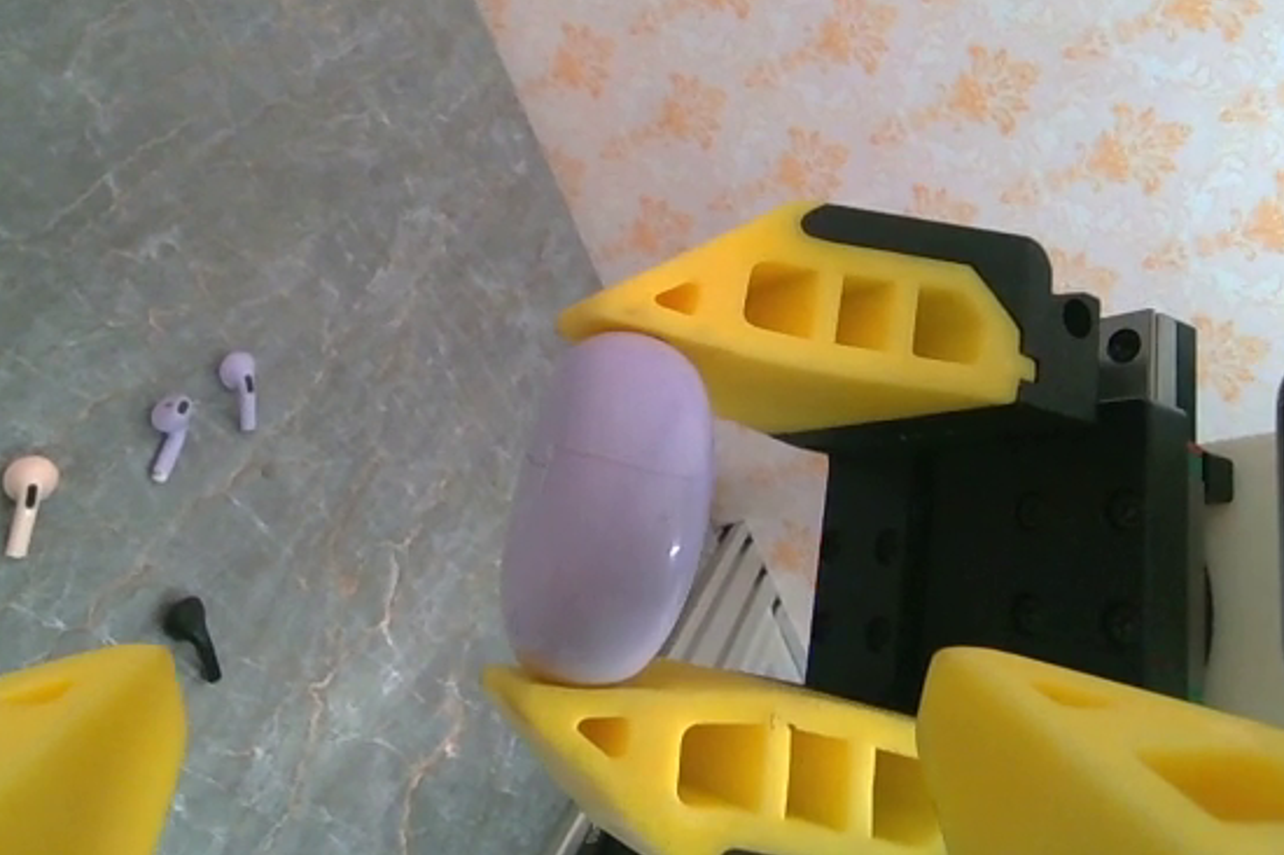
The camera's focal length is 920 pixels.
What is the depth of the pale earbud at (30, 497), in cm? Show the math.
Real span ≈ 2.5 cm
Edge pixels: (30, 456), (30, 536)
Span in pixels = 536 - 456 = 80 px
Distance = focal length × real span / span in pixels = 920 × 2.5 / 80 = 28.8 cm
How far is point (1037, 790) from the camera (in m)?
0.077
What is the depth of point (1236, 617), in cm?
14.0
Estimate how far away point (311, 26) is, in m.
0.499
